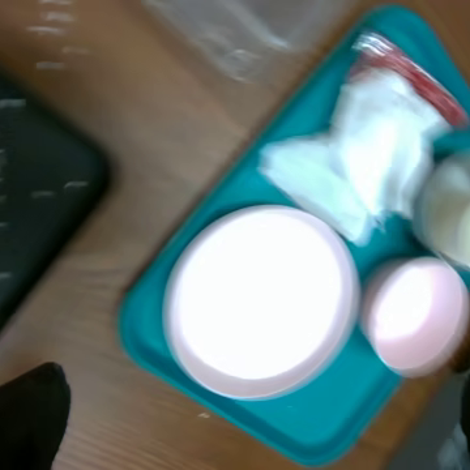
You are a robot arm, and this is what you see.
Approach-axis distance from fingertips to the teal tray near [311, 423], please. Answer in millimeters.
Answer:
259 millimeters
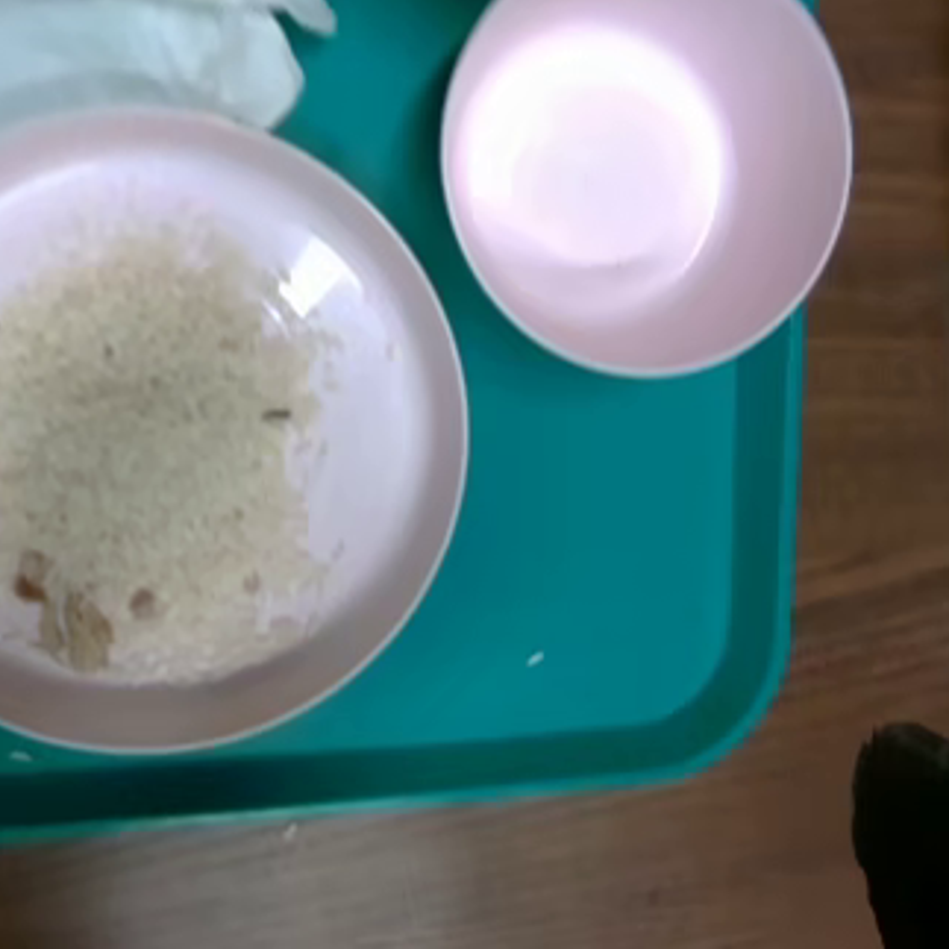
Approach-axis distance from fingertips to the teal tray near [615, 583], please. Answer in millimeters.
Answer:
197 millimeters
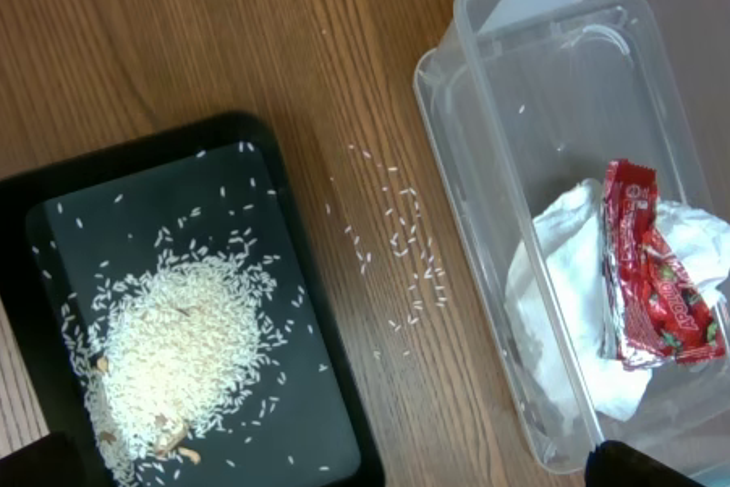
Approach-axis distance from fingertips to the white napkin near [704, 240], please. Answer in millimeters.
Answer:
250 millimeters
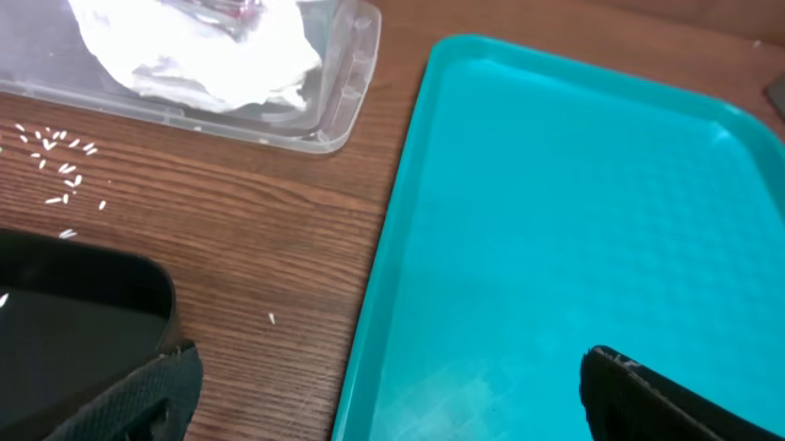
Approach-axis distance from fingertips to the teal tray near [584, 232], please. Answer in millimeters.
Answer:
161 millimeters
